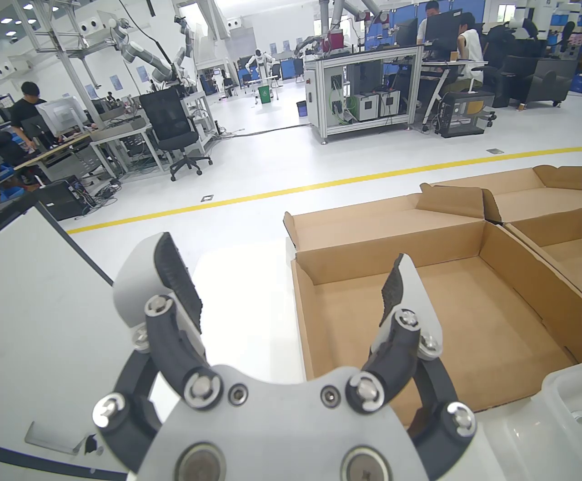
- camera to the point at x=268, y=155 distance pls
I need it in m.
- 2.920 m
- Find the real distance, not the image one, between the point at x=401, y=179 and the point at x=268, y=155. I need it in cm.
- 171.5 cm
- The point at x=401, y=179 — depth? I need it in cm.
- 193.3 cm
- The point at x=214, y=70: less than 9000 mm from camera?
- yes
